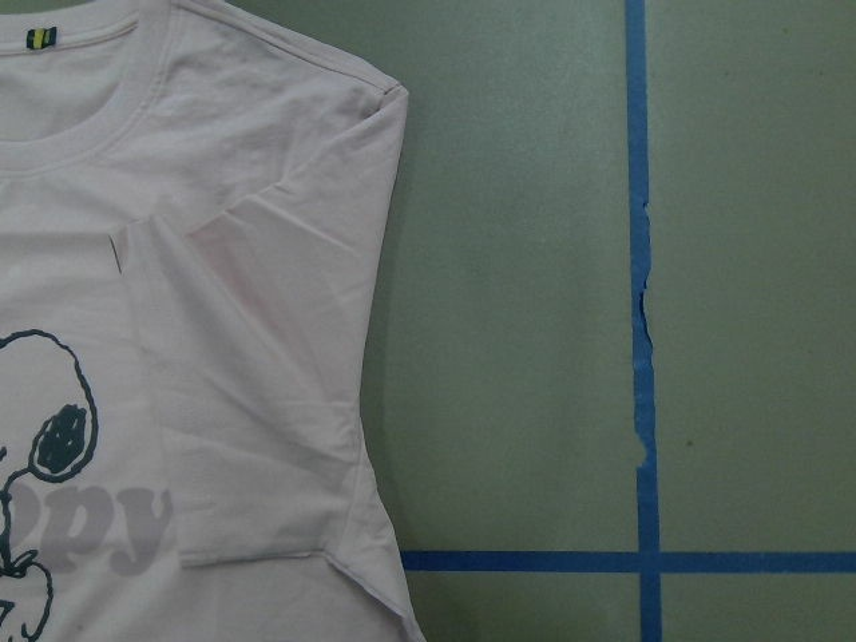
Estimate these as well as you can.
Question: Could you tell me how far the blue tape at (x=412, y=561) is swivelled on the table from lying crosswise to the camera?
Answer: 1°.

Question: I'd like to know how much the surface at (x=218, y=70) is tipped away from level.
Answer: 0°.

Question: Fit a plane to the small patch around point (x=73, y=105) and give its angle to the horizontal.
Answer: 1°.

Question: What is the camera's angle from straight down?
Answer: 6°.

